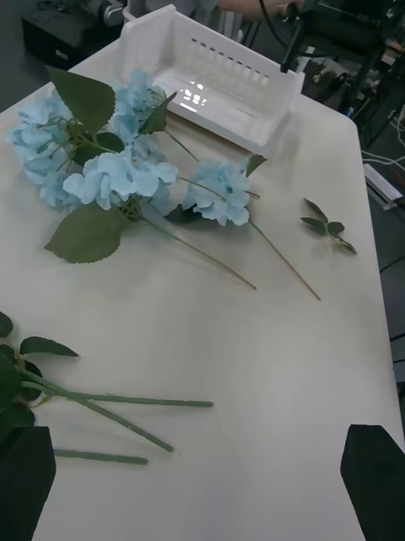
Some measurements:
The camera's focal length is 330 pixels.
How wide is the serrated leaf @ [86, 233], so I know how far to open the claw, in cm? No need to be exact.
8 centimetres
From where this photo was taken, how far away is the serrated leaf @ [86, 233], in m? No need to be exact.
0.41 metres
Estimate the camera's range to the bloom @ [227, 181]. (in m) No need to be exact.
0.49 metres
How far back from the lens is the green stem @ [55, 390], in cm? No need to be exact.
31 centimetres
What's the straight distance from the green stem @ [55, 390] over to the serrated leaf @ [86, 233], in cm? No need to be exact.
19 centimetres
